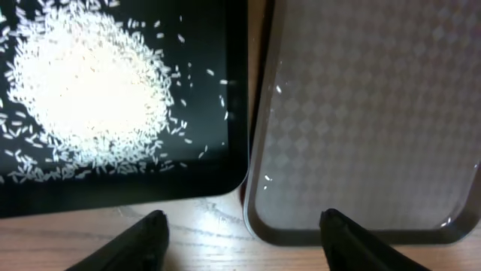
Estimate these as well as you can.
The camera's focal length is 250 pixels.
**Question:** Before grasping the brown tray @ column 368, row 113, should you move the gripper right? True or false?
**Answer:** true

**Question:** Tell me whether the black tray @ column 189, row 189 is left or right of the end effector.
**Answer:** left

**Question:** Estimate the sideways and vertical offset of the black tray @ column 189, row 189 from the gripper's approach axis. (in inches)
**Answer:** left by 1.7 inches, down by 2.1 inches

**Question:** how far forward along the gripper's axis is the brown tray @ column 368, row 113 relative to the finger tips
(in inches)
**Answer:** 6.3 inches

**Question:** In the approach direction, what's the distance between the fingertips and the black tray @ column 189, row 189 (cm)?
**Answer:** 8.8 centimeters

